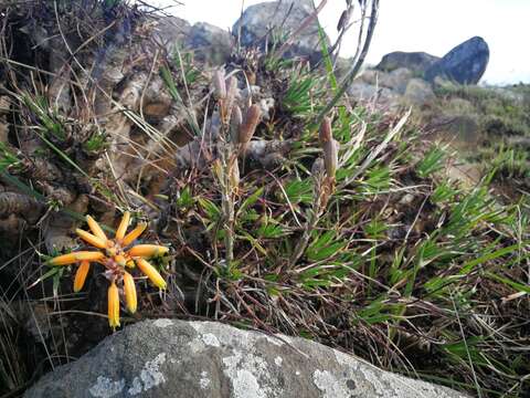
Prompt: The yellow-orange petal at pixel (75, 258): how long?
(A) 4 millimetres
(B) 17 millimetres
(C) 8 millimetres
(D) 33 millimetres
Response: D

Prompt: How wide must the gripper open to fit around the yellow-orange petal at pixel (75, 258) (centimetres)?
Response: 0.6 centimetres

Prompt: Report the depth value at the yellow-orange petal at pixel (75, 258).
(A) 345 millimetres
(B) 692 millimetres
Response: A

